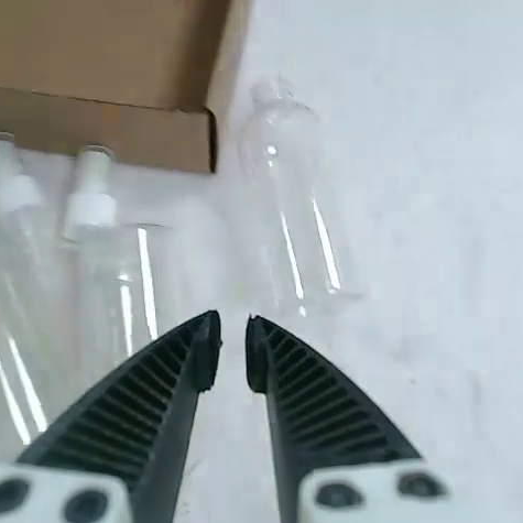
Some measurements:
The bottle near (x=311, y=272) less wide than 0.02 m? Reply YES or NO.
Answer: NO.
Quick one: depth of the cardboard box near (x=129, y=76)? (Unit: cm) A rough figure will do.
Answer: 28 cm.
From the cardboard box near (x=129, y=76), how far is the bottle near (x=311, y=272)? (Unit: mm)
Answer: 156 mm.
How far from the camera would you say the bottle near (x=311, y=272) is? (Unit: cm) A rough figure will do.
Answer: 23 cm.
